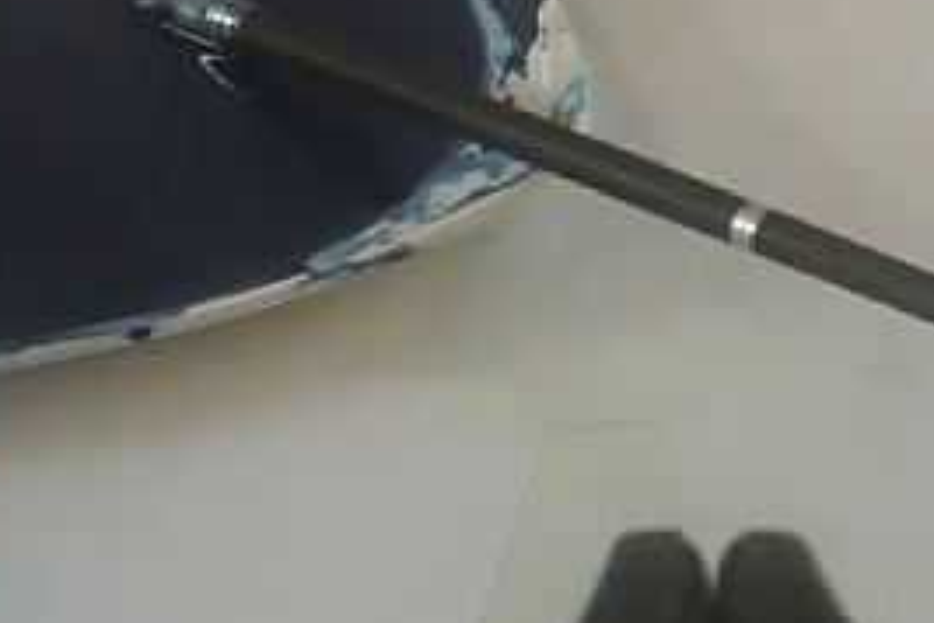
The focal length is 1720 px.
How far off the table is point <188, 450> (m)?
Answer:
Point <188, 450> is 0.000 m above the table.
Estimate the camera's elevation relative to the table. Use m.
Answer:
The lens's height over the table is 0.245 m.
